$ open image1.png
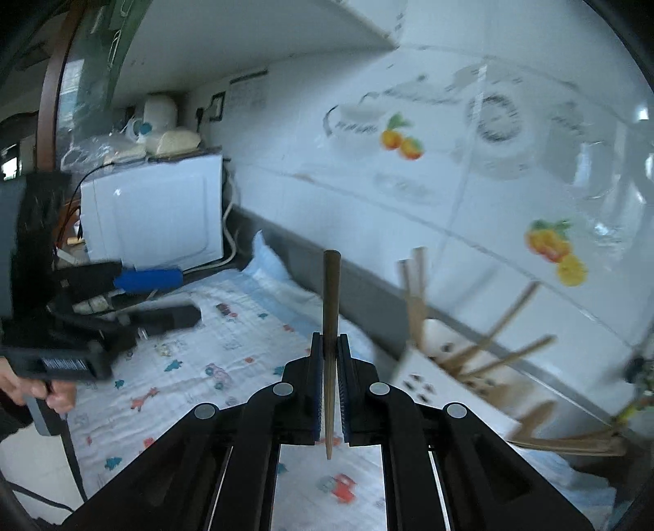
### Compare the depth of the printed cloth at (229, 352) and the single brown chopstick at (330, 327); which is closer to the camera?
The single brown chopstick.

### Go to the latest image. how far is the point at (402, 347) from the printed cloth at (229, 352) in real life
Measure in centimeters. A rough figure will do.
27 cm.

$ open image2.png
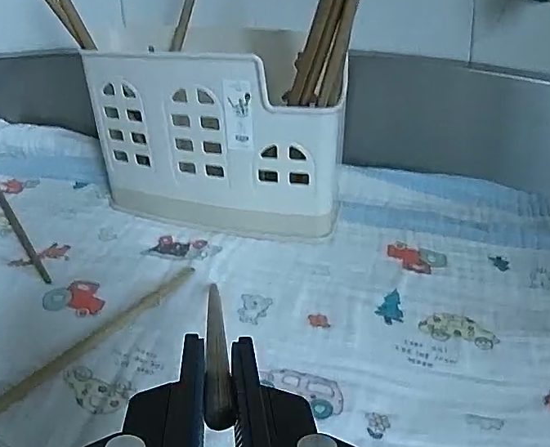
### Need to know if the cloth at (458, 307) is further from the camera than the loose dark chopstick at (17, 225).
No.

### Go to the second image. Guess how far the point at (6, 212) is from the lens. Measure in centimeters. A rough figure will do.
41 cm.

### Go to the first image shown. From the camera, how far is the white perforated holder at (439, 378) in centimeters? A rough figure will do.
21 cm.

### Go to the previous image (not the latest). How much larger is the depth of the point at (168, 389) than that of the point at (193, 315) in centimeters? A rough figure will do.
13 cm.

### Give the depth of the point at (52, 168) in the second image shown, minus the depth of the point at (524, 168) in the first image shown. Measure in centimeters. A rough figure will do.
27 cm.

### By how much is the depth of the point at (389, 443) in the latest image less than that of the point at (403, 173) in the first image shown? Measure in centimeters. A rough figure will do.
7 cm.

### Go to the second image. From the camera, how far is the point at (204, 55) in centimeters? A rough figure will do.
31 cm.

